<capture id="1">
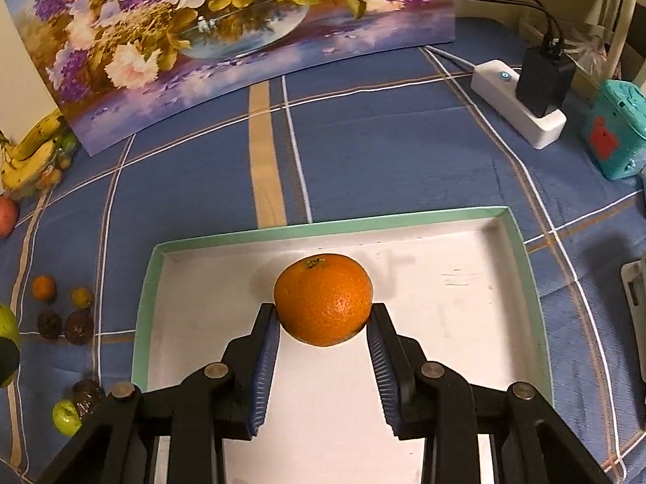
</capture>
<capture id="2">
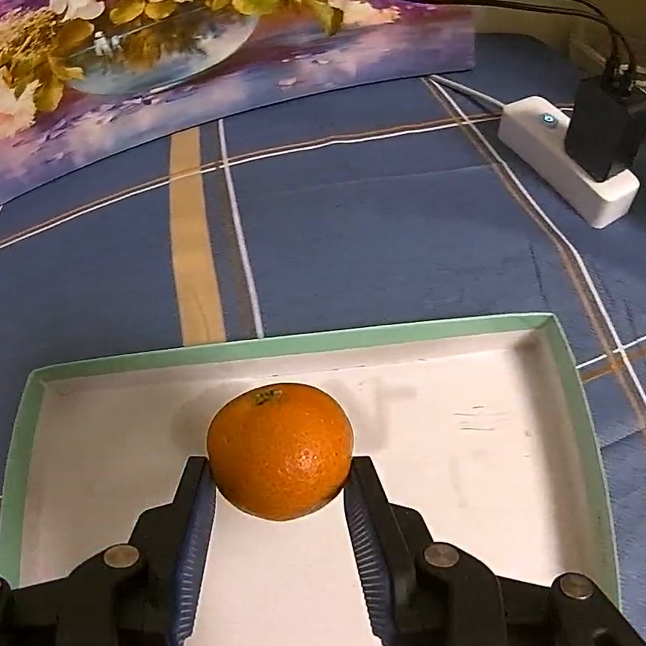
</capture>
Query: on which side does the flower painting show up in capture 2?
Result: left
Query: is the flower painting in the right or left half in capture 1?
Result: left
